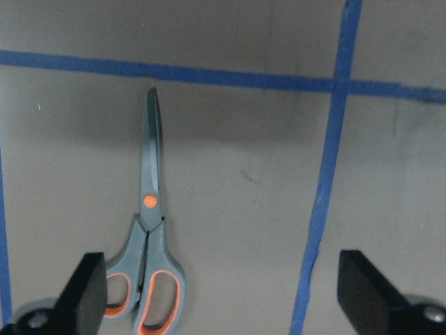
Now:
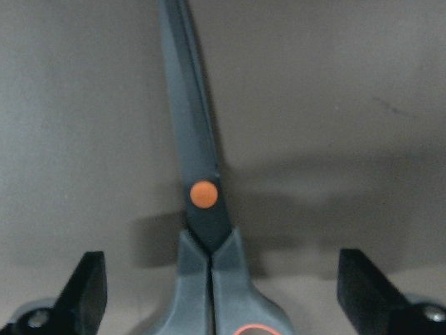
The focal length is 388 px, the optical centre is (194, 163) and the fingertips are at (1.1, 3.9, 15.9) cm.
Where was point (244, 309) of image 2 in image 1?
[161, 262]
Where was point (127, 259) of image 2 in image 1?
[104, 227]
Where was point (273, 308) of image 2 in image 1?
[175, 263]
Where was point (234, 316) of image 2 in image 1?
[155, 264]
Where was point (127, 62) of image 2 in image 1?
[123, 132]
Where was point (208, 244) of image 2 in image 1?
[148, 225]
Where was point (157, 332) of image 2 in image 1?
[114, 265]
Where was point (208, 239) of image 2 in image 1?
[148, 223]
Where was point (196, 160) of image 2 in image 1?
[149, 184]
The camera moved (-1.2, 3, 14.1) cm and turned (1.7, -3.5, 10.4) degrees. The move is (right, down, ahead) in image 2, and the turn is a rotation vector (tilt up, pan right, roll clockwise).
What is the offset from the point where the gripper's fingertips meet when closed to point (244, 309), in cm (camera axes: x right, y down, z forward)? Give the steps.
Same point in image 1: (161, 262)
Lens distortion: small
Corrected for the turn = (161, 262) rotated by (-1.7, 3.5, -10.4) degrees = (204, 276)
Parallax in x = 204 - 244 = -40 px
Pixels from centre = 204 - 194 = 10 px
Depth = (focal length * move right - pixels from centre * move ahead) / parallax = (388 * (-1.2) - 10 * 14.1) / (-40) = (-465.6 - 141) / (-40) = -606.6 / (-40) = 15.2 cm
Right of the camera = (x - centre x) * depth / focal length = (244 - 194) * 15.2 / 388 = 2.0 cm
Down from the camera = (y - centre y) * depth / focal length = (309 - 163) * 15.2 / 388 = 5.7 cm
From the fingertips = (right, down, depth) - fingertips = (2.0, 5.7, 15.2) - (1.1, 3.9, 15.9) = (0.9, 1.8, -0.7) cm
Between the fingers? maybe
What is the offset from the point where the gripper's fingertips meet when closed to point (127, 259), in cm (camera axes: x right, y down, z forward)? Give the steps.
Same point in image 1: (104, 227)
Lens distortion: small, but the parallax is too slight for a reliable depth
Depth by eye ~ 16.1 cm
Right of the camera = (x - centre x) * depth / focal length = (127 - 194) * 16.1 / 388 = -2.8 cm
Down from the camera = (y - centre y) * depth / focal length = (259 - 163) * 16.1 / 388 = 4.0 cm
From the fingertips = (right, down, depth) - fingertips = (-2.8, 4.0, 16.1) - (1.1, 3.9, 15.9) = (-3.9, 0.1, 0.2) cm
Between the fingers? maybe
